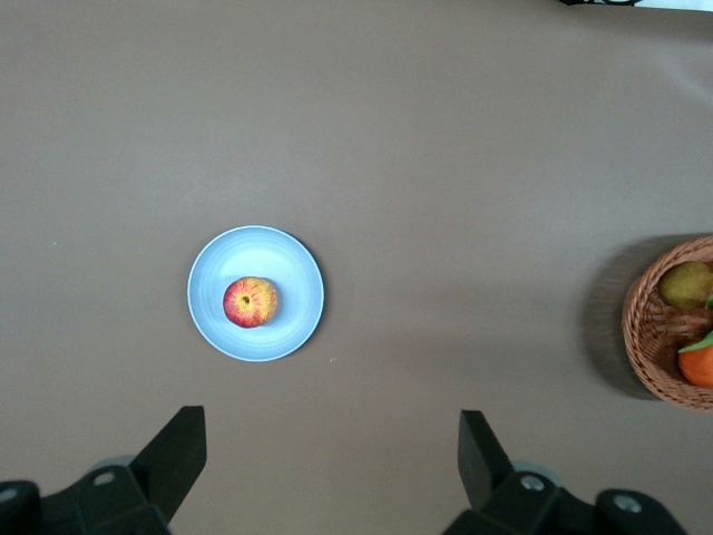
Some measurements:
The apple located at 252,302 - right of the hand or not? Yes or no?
no
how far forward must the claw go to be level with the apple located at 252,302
approximately 42.8cm
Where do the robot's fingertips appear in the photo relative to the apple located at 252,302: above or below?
below
